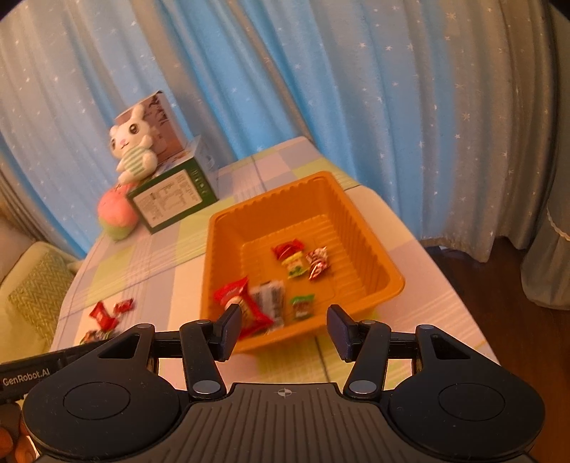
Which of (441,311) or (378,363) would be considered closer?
(378,363)

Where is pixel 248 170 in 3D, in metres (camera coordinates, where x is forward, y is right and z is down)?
(0.709, -0.097, -0.209)

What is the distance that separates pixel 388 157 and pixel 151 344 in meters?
0.912

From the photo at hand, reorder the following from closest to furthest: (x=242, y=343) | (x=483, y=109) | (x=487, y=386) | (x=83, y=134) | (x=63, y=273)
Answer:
(x=487, y=386)
(x=242, y=343)
(x=483, y=109)
(x=83, y=134)
(x=63, y=273)

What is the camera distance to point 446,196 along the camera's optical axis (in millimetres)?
961

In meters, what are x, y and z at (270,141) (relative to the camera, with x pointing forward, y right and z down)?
(0.879, -0.046, -0.363)

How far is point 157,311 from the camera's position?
0.415 m

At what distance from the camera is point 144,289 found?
0.474 m

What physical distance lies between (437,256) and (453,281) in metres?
0.166

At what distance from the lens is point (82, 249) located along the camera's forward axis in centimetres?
129.2

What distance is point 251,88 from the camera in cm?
76.3

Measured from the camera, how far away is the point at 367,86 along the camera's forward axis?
66.9cm

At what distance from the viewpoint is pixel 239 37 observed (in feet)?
2.001

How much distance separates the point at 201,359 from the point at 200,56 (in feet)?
2.833

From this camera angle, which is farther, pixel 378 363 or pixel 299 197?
pixel 299 197

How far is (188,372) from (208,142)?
82.9 cm

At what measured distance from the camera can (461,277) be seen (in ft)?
3.390
